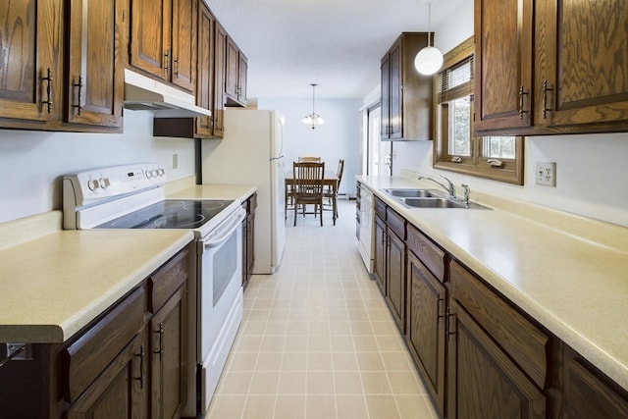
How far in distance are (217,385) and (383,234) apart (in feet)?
5.27

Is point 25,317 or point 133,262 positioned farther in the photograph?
point 133,262

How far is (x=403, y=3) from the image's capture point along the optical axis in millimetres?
3084

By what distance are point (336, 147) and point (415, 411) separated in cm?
792

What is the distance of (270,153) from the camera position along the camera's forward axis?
3.91 m

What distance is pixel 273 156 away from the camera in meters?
3.92

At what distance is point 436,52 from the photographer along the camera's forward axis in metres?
2.90

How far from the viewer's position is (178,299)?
1.62 m

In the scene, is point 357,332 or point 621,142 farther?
point 357,332

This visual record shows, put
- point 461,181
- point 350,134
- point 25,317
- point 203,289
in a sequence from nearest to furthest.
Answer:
point 25,317 < point 203,289 < point 461,181 < point 350,134

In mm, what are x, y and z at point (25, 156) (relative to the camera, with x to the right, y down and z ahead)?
(-1050, -192, 1549)

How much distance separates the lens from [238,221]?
2.70 meters

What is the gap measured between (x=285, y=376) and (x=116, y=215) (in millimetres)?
1167

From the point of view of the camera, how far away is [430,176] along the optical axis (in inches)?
151

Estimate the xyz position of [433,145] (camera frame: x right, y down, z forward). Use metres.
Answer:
(1.06, -0.57, 3.79)

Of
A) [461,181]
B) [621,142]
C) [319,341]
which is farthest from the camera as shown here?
[461,181]

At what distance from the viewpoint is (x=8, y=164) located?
4.82 feet

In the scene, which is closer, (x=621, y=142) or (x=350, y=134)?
(x=621, y=142)

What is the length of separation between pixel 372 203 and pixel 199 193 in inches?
55.7

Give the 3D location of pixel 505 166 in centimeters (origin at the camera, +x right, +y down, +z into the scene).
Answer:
(113, -25, 252)

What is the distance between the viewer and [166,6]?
7.23 ft

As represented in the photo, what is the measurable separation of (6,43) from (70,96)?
10.6 inches

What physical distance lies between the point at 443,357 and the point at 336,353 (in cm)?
92
